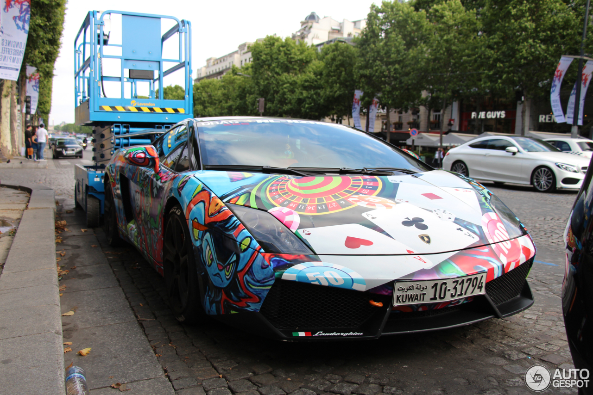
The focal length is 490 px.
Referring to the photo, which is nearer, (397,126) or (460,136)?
(460,136)

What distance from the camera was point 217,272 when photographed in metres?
2.41

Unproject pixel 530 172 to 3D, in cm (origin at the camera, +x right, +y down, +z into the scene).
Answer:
(564, -60, 1186)

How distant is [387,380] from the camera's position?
2.23 m

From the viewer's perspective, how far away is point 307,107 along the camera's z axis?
45.7 m

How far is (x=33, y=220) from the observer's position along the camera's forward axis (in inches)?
216

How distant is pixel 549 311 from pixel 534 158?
967 cm

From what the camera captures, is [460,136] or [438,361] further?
[460,136]

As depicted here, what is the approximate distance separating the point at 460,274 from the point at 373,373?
62cm

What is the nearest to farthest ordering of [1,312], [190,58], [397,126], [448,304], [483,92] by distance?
[448,304], [1,312], [190,58], [483,92], [397,126]

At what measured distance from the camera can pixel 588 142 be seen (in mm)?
14914

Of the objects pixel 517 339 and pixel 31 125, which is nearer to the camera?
pixel 517 339

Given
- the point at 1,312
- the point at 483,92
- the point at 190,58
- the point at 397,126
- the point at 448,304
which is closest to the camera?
the point at 448,304

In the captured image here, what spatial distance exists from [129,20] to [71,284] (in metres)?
5.96

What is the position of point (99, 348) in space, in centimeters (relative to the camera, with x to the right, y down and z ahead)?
(-106, 82, 266)

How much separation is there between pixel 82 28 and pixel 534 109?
121 feet

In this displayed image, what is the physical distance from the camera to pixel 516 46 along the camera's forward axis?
93.4 feet

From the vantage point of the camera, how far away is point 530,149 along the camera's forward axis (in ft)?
40.0

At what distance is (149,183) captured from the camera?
367cm

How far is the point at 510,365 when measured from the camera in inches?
94.6

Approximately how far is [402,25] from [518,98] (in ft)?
35.2

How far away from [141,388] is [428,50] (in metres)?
37.6

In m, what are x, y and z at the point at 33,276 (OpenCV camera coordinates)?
(-1.81, 0.54, 3.39)
